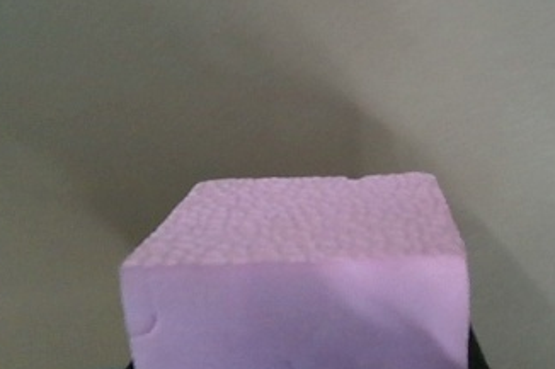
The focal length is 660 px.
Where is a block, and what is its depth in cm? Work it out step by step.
Location: (297, 306)
Edge pixels: (132, 350), (467, 339)
Size in the image = sqrt((467 - 132)^2 + (350 - 339)^2) = 335 px
Physical size: about 5.7 cm
Depth = focal length * physical size / size in the image = 660 * 5.7 / 335 = 11.2 cm
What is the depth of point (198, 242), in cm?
12.0
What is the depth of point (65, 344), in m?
0.229
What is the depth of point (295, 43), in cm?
20.0
